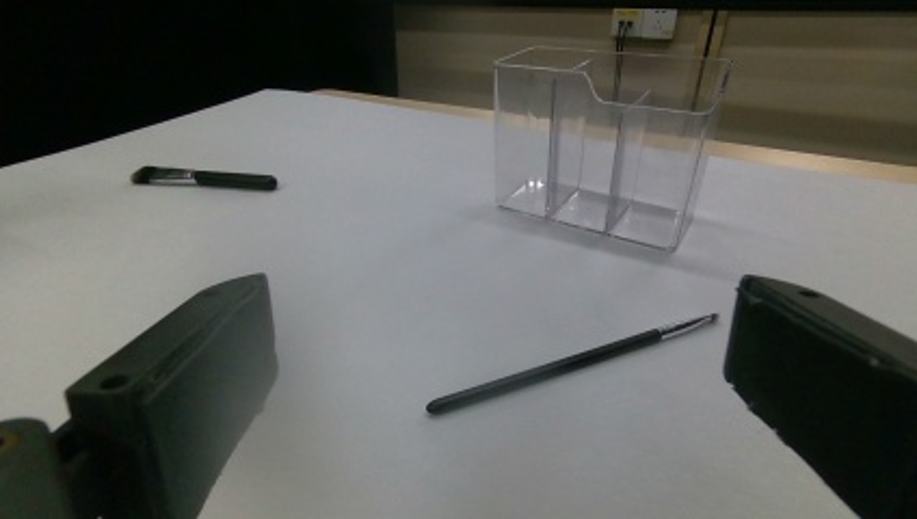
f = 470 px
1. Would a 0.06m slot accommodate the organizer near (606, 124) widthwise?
no
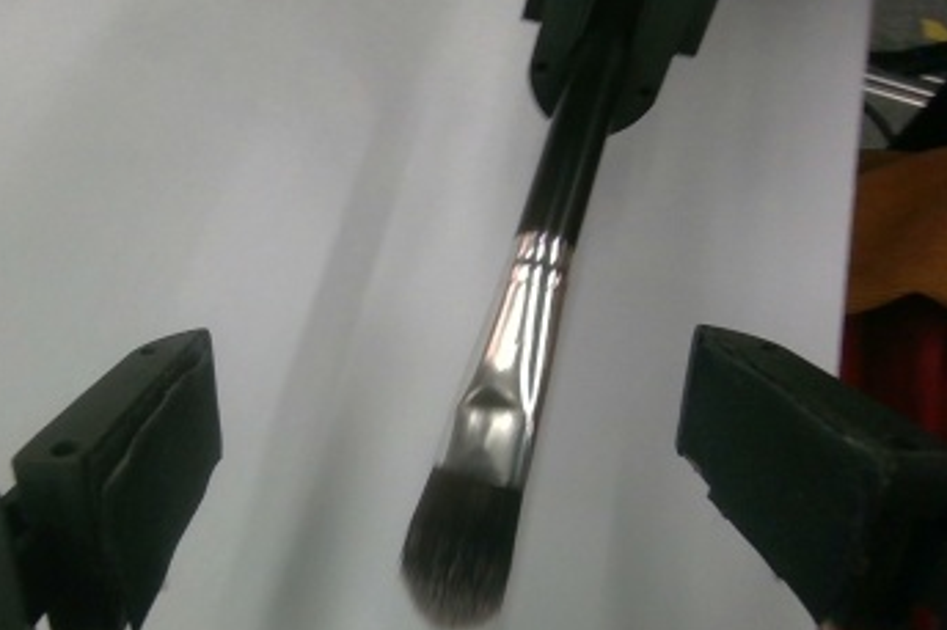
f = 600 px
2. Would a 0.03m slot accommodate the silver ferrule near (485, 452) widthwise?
yes
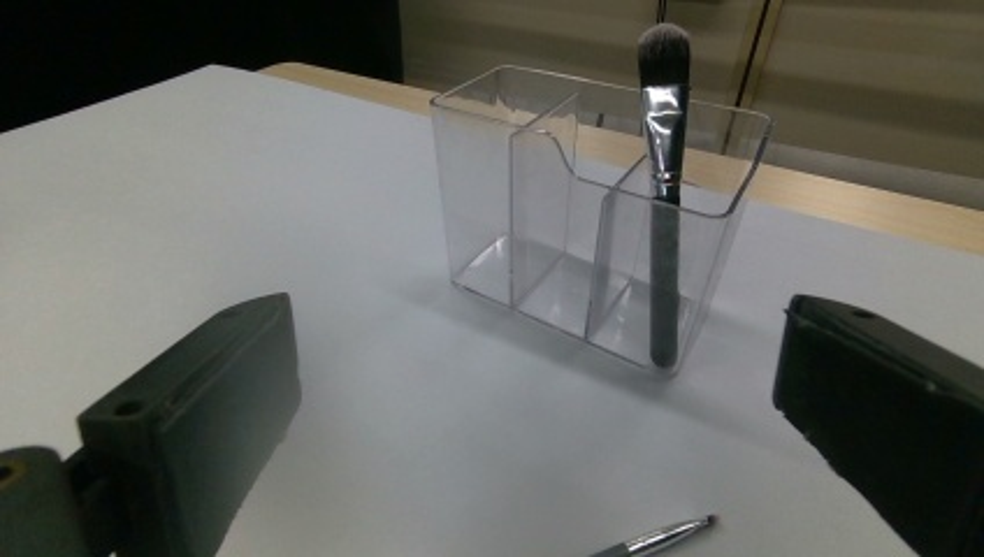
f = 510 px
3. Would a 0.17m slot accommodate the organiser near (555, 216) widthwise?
yes
